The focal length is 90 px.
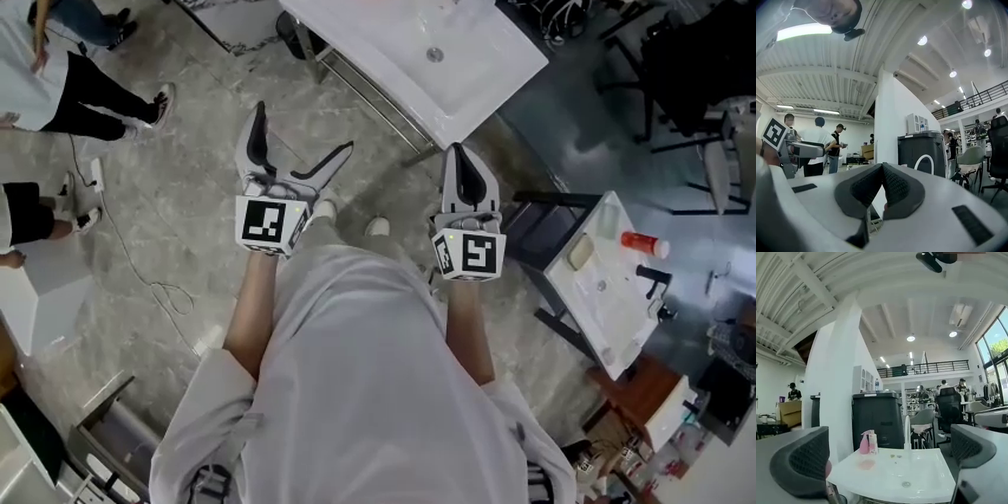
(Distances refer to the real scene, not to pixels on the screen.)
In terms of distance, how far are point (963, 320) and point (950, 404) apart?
210.60 inches

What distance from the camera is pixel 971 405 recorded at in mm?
1349

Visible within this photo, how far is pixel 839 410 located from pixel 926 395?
3.489 meters

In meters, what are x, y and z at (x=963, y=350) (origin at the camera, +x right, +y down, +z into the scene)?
(5.838, -2.086, 5.221)

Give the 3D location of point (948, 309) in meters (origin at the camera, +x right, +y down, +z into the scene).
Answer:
(3.391, -3.715, 3.556)

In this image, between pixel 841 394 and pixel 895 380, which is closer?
pixel 841 394

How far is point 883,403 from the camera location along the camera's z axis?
941mm

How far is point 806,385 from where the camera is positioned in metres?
1.318

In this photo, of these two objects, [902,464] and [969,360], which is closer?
[902,464]

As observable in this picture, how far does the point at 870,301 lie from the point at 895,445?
1.902m

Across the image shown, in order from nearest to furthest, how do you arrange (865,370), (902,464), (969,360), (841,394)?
(902,464) < (841,394) < (865,370) < (969,360)

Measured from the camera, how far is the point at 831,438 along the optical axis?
68.1 centimetres

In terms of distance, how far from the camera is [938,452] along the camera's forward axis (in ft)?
1.702

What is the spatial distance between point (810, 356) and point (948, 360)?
7126 mm

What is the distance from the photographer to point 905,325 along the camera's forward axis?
5.436 m

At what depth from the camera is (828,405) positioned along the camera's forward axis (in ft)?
2.554

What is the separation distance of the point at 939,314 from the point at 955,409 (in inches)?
206.54

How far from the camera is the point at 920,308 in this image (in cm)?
406.6

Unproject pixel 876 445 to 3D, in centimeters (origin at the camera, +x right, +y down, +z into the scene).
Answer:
(-5.8, 55.3, 65.8)

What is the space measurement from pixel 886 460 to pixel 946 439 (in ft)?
5.671

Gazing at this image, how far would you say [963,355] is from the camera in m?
5.130

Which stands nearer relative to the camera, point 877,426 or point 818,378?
point 877,426

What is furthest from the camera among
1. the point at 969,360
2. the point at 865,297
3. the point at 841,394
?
the point at 969,360
